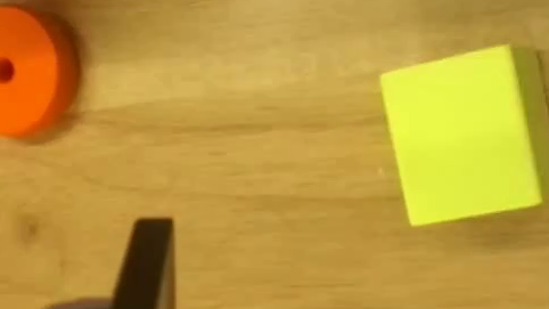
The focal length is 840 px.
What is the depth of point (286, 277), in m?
0.222
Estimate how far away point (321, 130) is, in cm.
21.6
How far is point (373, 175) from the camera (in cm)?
21.2
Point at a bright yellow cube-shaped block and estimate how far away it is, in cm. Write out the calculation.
Location: (460, 100)
Endpoints: (456, 56), (487, 213)
Apparent size = √((487 − 456)² + (213 − 56)²) = 160 px
Real size ≈ 3.4 cm
Distance from the camera = focal length × real size ÷ apparent size = 840 × 3.4 ÷ 160 = 17.9 cm
